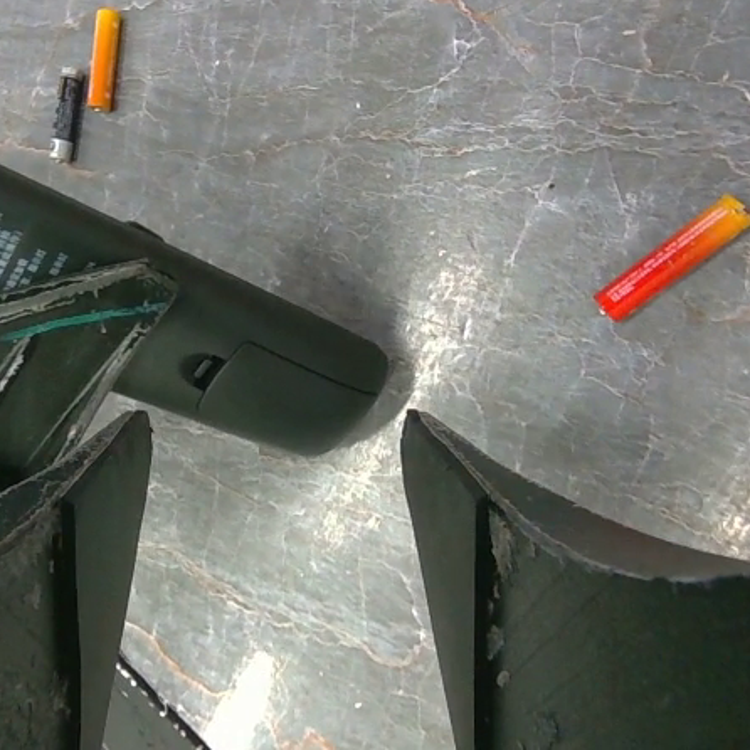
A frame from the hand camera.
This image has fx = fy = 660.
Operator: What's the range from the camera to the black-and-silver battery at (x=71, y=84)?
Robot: About 0.298 m
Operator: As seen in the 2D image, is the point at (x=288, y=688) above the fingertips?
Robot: No
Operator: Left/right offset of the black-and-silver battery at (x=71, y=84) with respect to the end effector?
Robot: Left: 0.092 m
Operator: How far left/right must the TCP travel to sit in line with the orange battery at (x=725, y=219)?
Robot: Right: 0.120 m
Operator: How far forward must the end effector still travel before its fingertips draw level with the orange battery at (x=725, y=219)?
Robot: About 0.053 m
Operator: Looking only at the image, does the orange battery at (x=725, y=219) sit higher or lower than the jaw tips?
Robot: Higher
